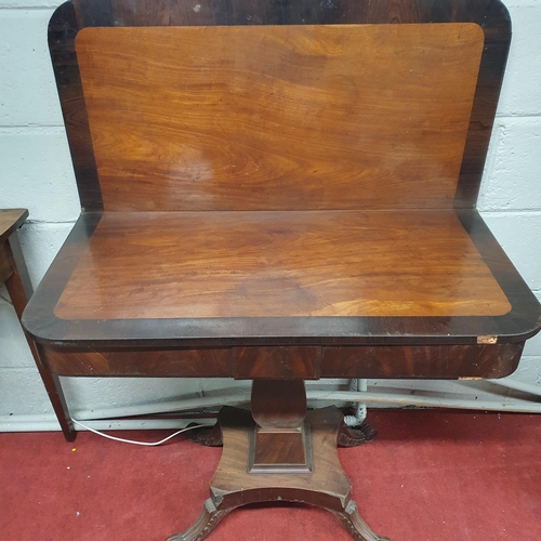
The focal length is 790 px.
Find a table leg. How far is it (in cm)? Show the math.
Pixel: (18, 302)
Edge pixels: (10, 237), (68, 440)
Size in pixels = sqrt((68 - 10)^2 + (440 - 237)^2) = 211 px
True size ≈ 53.3 cm
Distance = focal length * true size / size in pixels = 790 * 53.3 / 211 = 199.6 cm
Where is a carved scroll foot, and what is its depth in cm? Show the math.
Pixel: (355, 435)
Edge pixels: (338, 437), (374, 433)
Size in pixels = sqrt((374 - 338)^2 + (437 - 433)^2) = 36 px
True size ≈ 10.5 cm
Distance = focal length * true size / size in pixels = 790 * 10.5 / 36 = 230.4 cm
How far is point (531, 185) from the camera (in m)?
1.941
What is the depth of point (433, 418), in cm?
233.1
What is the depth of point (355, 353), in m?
1.551
